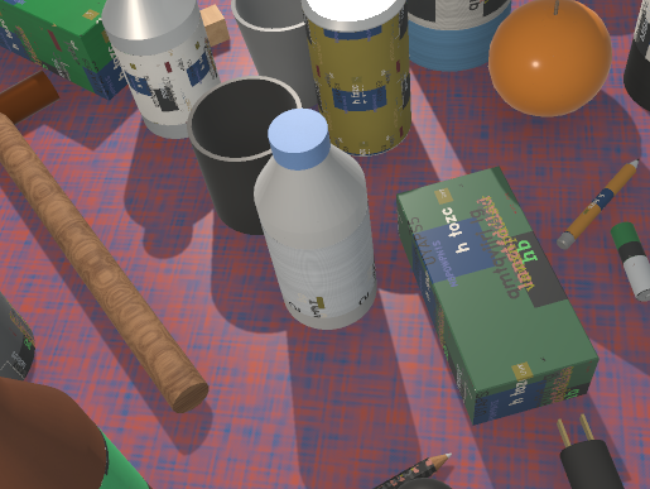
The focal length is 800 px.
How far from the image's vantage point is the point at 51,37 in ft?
2.030

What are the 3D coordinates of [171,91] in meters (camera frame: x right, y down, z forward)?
(-0.110, -0.110, 0.569)

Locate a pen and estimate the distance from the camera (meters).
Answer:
(597,205), 0.520 meters

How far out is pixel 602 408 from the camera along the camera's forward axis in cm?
45.1

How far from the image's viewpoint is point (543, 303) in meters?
0.441

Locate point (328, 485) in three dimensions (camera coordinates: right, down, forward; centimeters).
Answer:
(0.2, 13.4, 44.2)

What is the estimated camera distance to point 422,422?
0.457 metres

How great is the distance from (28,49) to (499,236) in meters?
0.433

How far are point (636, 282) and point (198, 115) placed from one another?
291mm

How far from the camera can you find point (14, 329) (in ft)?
1.578

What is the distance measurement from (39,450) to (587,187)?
1.276ft

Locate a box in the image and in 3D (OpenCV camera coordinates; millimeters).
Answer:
(494, 297), at (94, 30, 447)

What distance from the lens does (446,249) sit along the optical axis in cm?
46.9

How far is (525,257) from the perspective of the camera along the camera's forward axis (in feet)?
1.509

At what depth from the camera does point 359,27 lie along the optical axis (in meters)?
0.478
